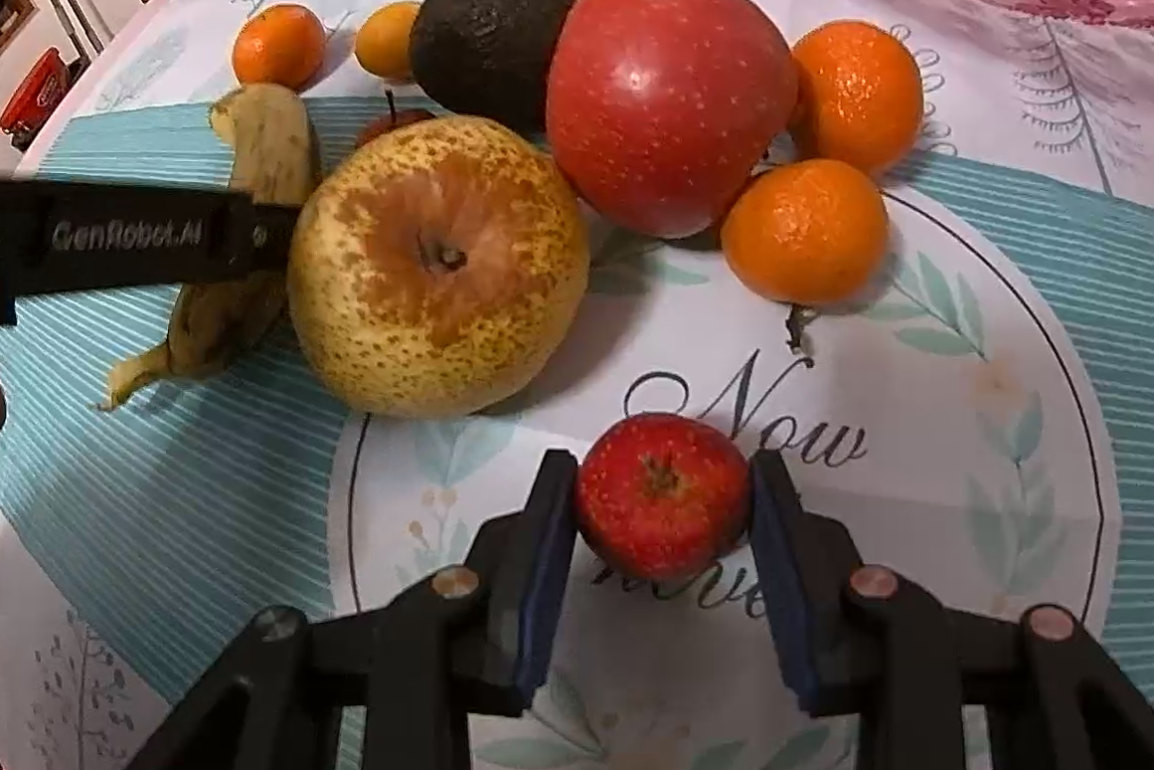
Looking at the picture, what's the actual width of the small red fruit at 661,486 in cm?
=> about 3.1 cm
